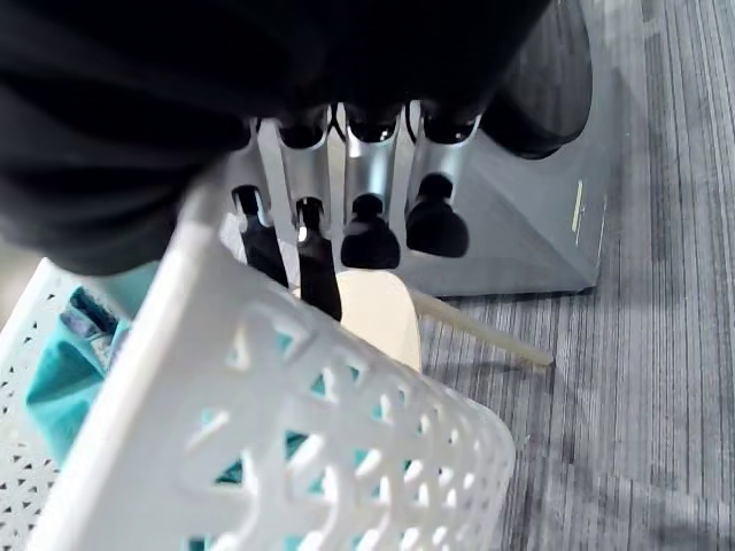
Prompt: how far behind pixel (258, 311), depth-wise, is pixel (678, 475)?
(1) 296 mm
(2) 520 mm
Response: 2

Prompt: Distance between pixel (464, 450) and pixel (226, 358) please
(1) 241 mm
(2) 111 mm
(3) 51 mm
Response: 2

Prompt: Work out how far pixel (226, 358) is from the camera's viewpoint.
(1) 35 mm
(2) 63 mm
Response: 2

Prompt: camera to pixel (687, 299) distance pls
(1) 676 mm
(2) 333 mm
Response: 1

Prompt: what is distance between pixel (655, 202) and pixel (678, 475)
(1) 797 mm
(2) 536 mm
Response: 2

Prompt: Pick the farther one: pixel (655, 202) or pixel (147, 321).
(1) pixel (147, 321)
(2) pixel (655, 202)
Response: 2

